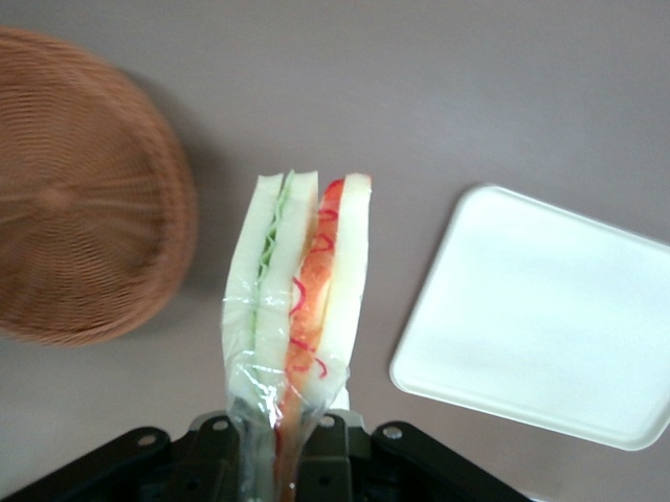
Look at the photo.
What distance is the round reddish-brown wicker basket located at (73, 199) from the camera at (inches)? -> Roughly 16.2 in
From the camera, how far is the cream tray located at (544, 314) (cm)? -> Roughly 48.1 cm
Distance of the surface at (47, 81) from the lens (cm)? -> Roughly 37.3 cm
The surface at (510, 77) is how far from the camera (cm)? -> Roughly 40.4 cm
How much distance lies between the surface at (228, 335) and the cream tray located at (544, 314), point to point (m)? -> Roughly 0.459 m
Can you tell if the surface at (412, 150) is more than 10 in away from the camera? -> Yes
